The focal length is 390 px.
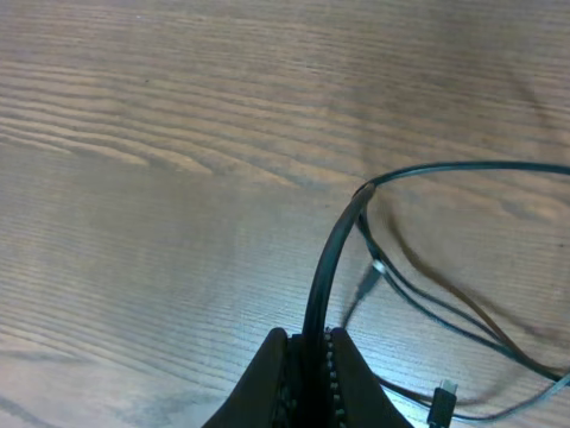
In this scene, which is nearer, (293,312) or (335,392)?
(335,392)

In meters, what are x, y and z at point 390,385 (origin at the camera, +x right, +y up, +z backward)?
(0.084, -0.137, -0.303)

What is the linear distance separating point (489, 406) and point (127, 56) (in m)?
0.43

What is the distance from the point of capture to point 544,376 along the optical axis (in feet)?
0.92

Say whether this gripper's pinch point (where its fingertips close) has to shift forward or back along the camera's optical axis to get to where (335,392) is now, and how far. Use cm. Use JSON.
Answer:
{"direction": "back", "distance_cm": 2.7}

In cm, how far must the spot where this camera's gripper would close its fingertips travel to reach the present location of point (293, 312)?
23.0

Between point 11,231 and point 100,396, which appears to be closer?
point 100,396

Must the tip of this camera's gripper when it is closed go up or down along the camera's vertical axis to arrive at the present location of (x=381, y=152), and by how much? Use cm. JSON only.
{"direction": "up", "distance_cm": 8.4}

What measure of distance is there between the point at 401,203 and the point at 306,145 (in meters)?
0.09

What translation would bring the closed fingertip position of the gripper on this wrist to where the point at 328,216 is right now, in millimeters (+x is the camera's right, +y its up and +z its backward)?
(31, 31, -224)

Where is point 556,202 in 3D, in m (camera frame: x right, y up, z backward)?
(0.212, 0.009, -0.287)

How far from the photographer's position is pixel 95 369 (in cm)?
35.0

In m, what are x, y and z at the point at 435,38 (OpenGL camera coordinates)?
(0.125, 0.145, -0.311)

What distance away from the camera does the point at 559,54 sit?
0.958ft

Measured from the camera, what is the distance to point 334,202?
1.047ft

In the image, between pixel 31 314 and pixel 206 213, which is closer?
pixel 206 213

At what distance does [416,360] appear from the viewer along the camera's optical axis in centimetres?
30.0

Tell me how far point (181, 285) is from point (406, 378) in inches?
7.98

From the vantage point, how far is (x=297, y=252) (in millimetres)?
322

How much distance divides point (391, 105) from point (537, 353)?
22.7 cm

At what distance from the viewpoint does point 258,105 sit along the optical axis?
336 mm

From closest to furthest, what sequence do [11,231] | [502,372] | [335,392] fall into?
[335,392] < [502,372] < [11,231]

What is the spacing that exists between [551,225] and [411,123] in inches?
5.34

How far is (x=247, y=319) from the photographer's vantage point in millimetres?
327

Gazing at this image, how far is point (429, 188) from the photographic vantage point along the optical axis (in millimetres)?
305

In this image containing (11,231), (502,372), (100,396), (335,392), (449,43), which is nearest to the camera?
(335,392)

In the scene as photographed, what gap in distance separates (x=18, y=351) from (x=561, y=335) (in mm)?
465
